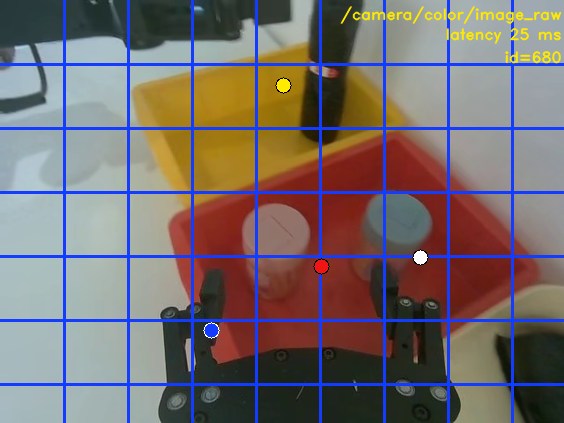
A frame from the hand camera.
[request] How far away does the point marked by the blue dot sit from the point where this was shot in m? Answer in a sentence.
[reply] I'd say 0.145 meters.
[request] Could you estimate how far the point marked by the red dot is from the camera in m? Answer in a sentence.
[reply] I'd say 0.325 meters.
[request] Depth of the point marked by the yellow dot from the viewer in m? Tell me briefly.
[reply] 0.442 meters or so.
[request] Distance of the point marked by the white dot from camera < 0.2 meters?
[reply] No.
